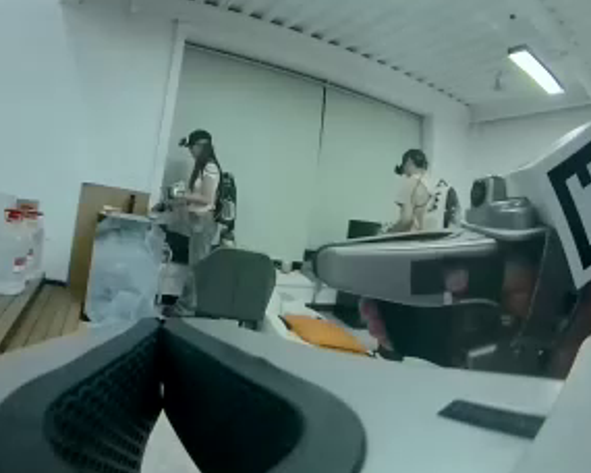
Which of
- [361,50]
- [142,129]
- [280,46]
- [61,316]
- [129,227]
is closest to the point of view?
[61,316]

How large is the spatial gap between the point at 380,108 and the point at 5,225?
4185mm

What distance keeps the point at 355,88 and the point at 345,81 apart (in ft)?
0.633

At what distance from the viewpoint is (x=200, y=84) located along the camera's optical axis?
264.2 centimetres

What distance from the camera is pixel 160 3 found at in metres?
2.163

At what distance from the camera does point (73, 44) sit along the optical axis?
6.060ft

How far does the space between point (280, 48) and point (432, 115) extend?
2.473 meters

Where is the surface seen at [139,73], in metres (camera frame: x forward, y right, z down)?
(2.238, -1.262, -1.415)

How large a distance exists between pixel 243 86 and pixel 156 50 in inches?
37.24

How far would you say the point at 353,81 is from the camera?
3487 millimetres

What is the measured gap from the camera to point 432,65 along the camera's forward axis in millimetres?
3599

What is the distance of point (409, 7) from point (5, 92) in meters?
3.608

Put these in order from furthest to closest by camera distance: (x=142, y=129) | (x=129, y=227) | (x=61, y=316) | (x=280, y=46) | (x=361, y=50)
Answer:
1. (x=361, y=50)
2. (x=280, y=46)
3. (x=142, y=129)
4. (x=129, y=227)
5. (x=61, y=316)

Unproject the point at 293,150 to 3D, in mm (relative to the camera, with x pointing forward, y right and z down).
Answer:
(3321, 8, -886)

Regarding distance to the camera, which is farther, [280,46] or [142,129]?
[280,46]

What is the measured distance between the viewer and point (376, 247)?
0.667 ft

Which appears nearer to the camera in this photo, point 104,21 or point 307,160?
point 104,21

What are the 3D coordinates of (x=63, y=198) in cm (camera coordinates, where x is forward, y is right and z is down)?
(204.8, -183.4, -25.0)

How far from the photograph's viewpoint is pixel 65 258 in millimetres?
2133

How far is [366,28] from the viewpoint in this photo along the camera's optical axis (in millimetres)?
2864

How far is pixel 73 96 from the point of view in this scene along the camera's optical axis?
6.376 ft

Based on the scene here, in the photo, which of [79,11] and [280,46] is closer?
[79,11]

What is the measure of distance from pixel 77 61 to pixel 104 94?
39.7 centimetres
